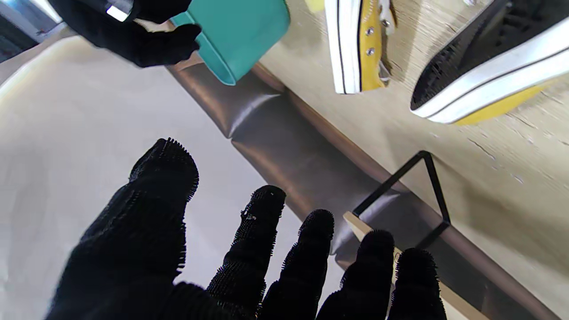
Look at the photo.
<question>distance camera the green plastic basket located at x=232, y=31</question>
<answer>I'd estimate 14.8 inches.</answer>
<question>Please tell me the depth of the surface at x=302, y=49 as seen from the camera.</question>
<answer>18.7 inches or so.</answer>
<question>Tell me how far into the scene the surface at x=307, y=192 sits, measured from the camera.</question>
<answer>22.9 inches or so.</answer>
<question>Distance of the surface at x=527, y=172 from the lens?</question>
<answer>About 10.2 inches from the camera.</answer>
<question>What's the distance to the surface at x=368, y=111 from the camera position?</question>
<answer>17.4 inches, roughly.</answer>
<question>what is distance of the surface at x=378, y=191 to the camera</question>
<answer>Looks like 14.6 inches.</answer>
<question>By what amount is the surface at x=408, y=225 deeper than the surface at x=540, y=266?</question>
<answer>The surface at x=408, y=225 is 6.0 inches farther back.</answer>
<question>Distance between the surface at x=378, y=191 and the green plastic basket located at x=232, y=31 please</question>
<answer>approx 13.2 inches</answer>
